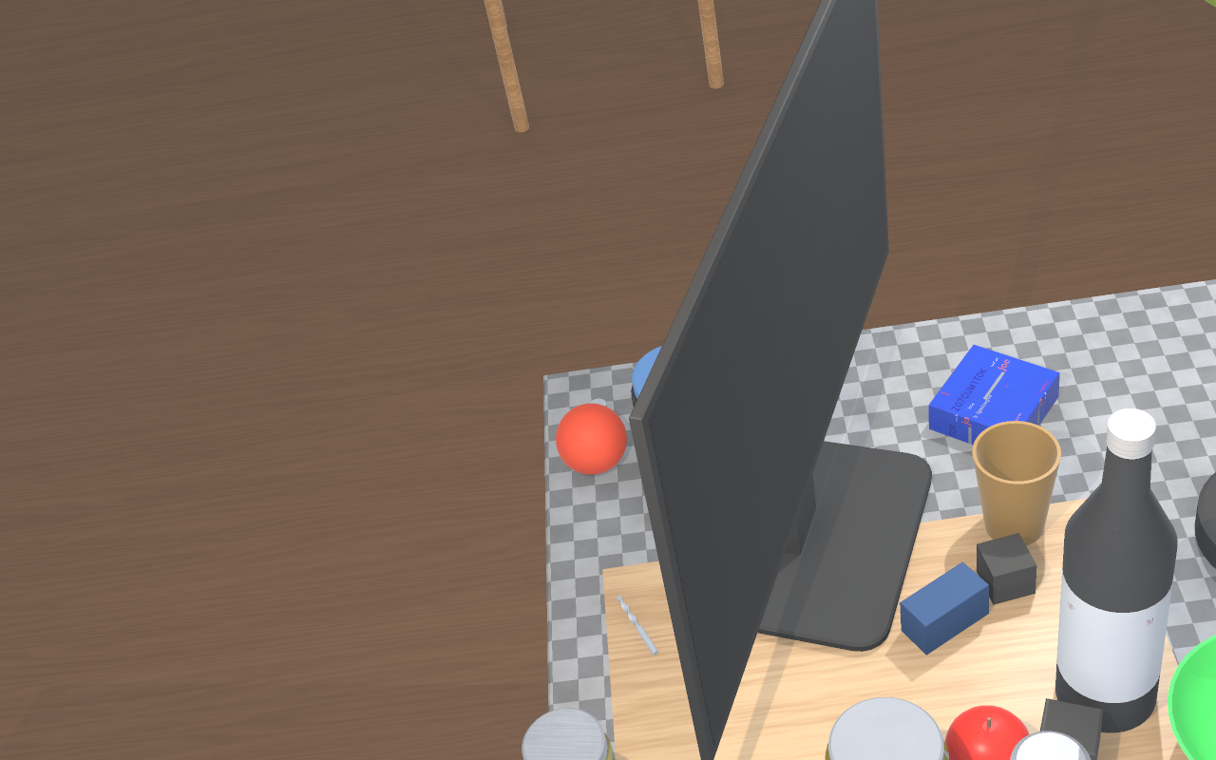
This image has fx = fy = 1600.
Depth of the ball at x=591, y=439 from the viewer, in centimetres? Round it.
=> Estimated at 146 cm.
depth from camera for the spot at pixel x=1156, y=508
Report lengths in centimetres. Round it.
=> Somewhere near 109 cm.
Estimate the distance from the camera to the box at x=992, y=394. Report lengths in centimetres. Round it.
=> I'd estimate 145 cm.
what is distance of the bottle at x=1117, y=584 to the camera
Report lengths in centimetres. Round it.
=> Close to 110 cm.
